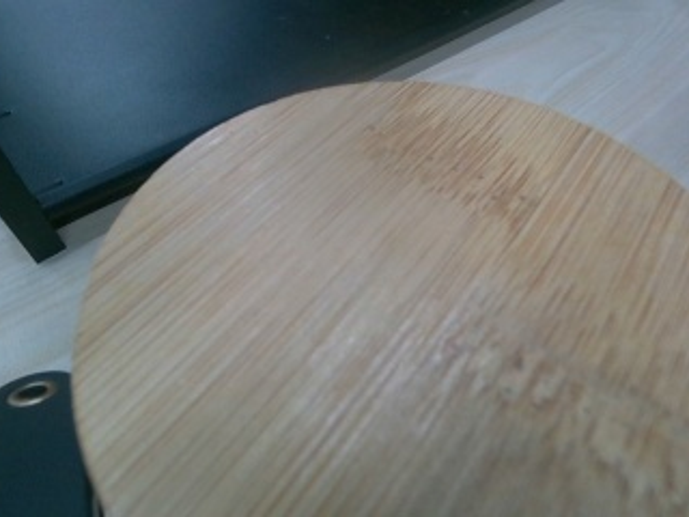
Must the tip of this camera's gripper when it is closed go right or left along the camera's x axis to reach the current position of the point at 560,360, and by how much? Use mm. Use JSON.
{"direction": "right", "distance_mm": 23}

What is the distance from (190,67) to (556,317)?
0.620 feet

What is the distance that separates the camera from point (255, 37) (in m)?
0.216

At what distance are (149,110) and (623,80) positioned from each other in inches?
8.77

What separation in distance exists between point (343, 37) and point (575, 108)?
0.112 meters

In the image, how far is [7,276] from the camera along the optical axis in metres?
0.141

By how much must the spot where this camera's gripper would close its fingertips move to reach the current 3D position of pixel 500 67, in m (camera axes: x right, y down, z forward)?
(0.073, -0.102, 0.120)

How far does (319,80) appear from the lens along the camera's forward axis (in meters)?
0.200

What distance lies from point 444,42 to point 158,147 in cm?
15.1

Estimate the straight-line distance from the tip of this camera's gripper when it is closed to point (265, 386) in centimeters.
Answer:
6.1

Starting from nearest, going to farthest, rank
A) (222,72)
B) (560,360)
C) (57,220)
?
(560,360) < (57,220) < (222,72)

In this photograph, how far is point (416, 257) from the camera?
0.068 meters

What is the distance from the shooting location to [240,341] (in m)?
0.058

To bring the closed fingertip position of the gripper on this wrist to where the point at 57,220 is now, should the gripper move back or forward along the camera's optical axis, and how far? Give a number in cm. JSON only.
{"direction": "forward", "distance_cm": 3.5}

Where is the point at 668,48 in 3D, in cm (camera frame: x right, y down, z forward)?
(17.3, -11.3, 25.8)

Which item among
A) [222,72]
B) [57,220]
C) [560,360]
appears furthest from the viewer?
[222,72]

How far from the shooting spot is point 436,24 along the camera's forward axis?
23.4 cm

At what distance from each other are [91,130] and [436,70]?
0.156 m

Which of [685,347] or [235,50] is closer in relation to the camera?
[685,347]

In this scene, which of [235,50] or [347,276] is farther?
[235,50]

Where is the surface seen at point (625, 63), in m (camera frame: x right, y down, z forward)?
(0.144, -0.100, 0.246)

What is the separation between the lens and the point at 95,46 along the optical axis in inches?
7.92

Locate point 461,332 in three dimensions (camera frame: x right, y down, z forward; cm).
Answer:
(1.5, 1.0, 6.1)

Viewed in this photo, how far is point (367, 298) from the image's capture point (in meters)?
0.063

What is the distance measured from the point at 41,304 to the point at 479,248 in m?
0.131

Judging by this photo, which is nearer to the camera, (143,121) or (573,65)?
(143,121)

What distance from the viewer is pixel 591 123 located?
0.213m
